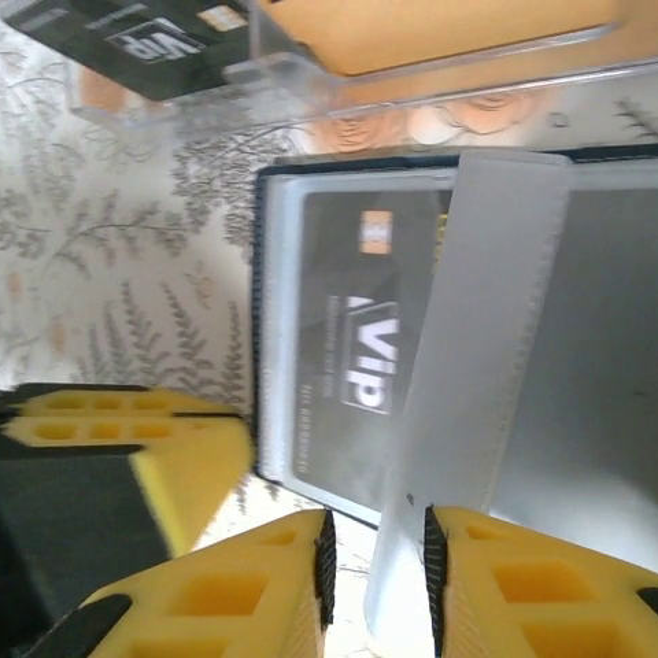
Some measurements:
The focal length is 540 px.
In 3D, how far are the fingertips from the orange-tan card near (453, 28)? Tell me briefly.

My estimate: 10.4 cm.

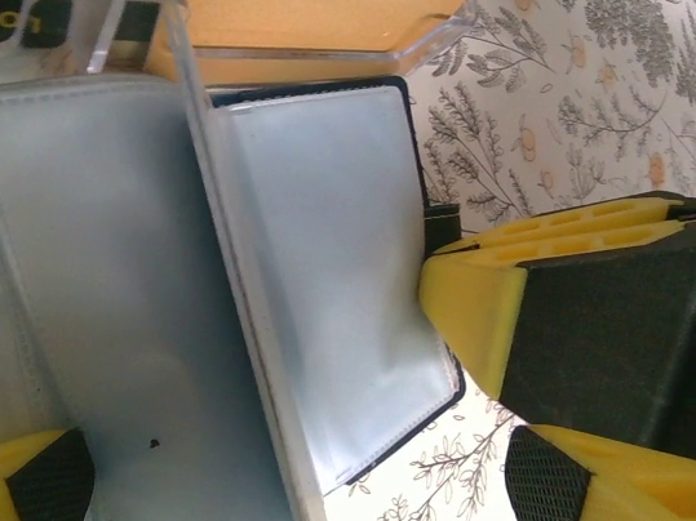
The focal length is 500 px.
In 3D, how far are the fingertips from the sleeves near (89, 293)? Tell me briefly.

My estimate: 4.8 cm.

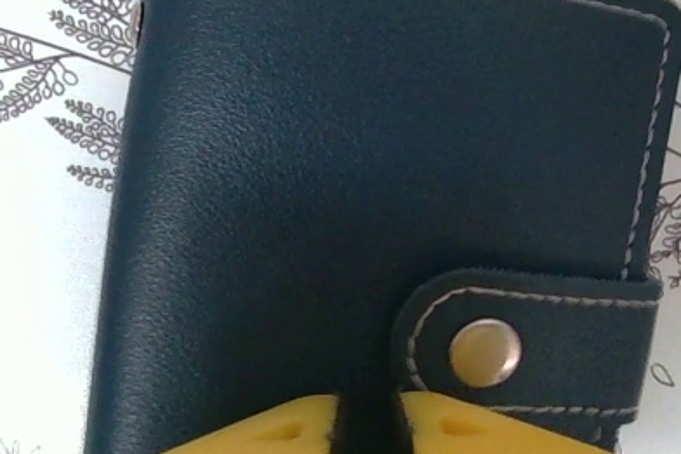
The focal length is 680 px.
In 3D, how far are the fingertips from the card holder near (376, 150)? Tell me briefly.

My estimate: 3.8 cm.

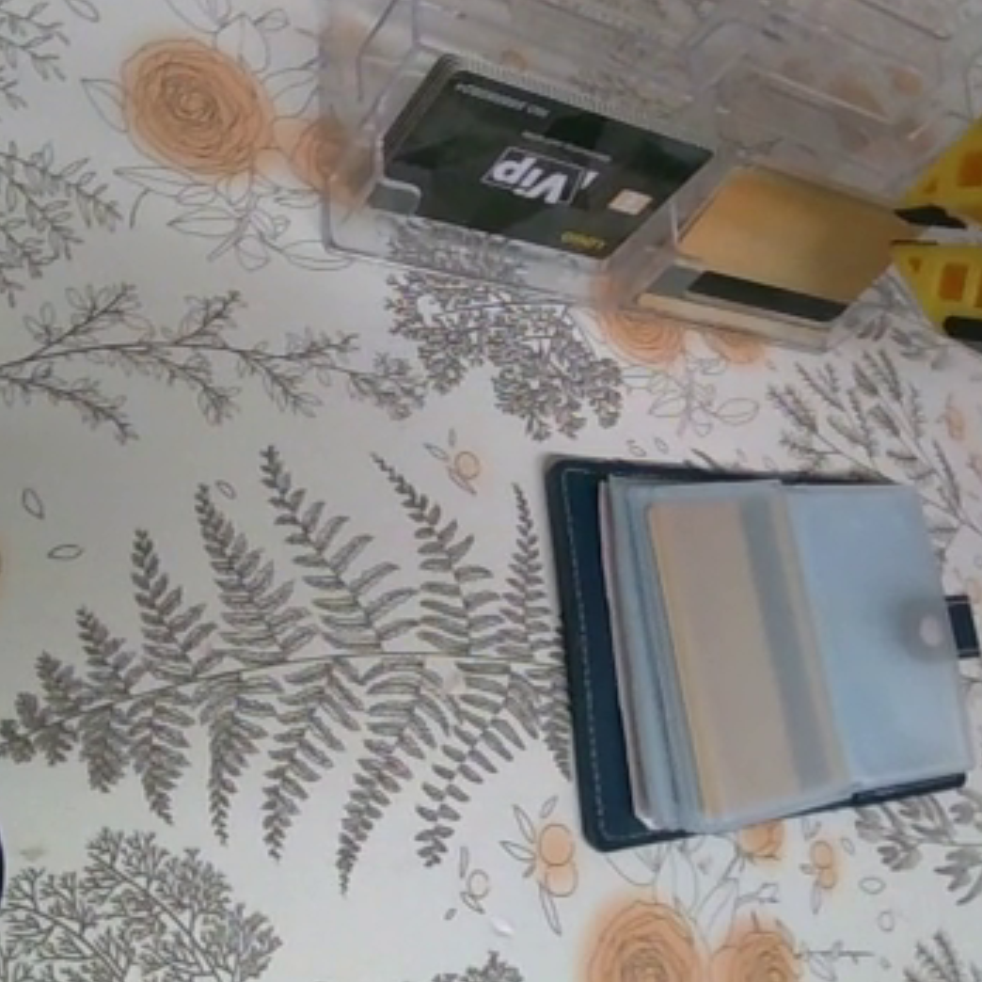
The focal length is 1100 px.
In 3D, how far are the fingertips from the tan card near (740, 653)? Tell me briefly.

My estimate: 23.3 cm.

